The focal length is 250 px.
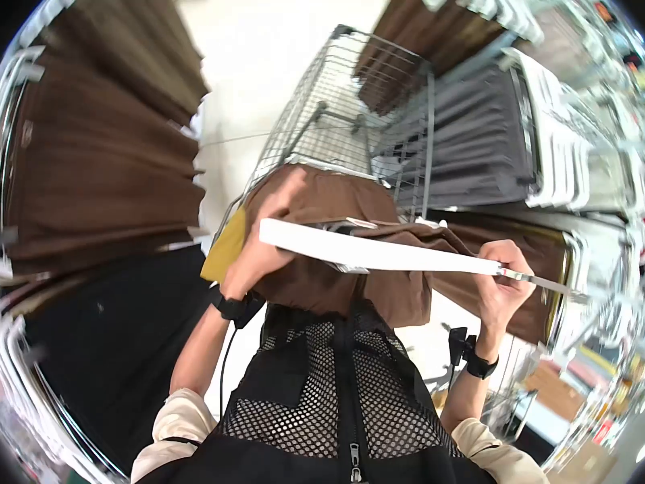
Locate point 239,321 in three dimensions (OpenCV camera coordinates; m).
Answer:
(-0.134, 0.127, 0.371)

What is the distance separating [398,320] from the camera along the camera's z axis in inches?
20.52

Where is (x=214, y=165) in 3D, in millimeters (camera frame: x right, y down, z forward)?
(-626, -448, 1295)

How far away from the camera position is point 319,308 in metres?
0.47

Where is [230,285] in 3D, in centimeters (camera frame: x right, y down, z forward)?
(-13.1, 6.0, 33.1)

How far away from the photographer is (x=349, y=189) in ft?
2.37

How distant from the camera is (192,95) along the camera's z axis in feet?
2.57

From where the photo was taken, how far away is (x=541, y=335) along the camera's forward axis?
45.9 centimetres

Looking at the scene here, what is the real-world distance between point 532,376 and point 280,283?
1.96m

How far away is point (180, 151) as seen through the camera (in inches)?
29.96

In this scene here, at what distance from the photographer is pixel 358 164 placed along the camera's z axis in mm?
939

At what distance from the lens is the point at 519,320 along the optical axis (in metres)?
0.55

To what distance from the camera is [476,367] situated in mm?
288
